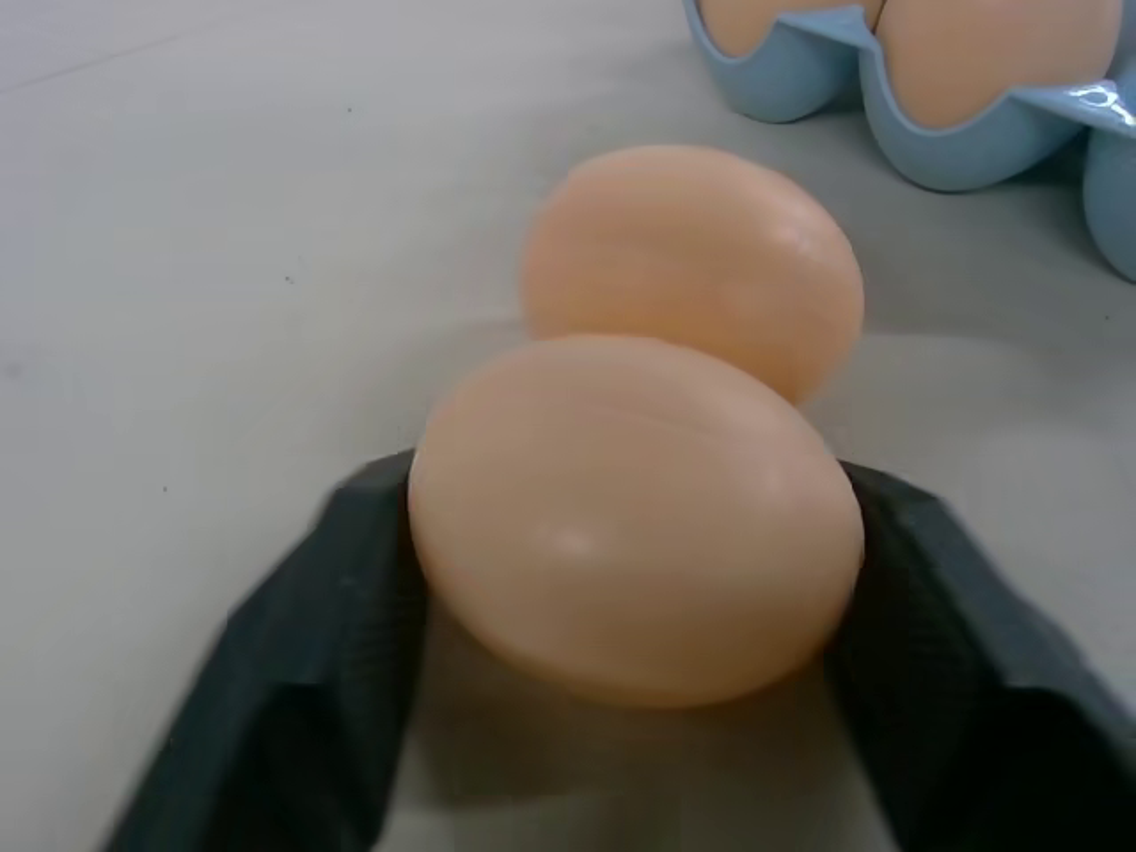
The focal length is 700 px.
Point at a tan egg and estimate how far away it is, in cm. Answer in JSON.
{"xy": [632, 519], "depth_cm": 6.8}
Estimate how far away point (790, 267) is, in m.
0.091
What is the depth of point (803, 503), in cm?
7.1
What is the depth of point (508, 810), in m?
0.076
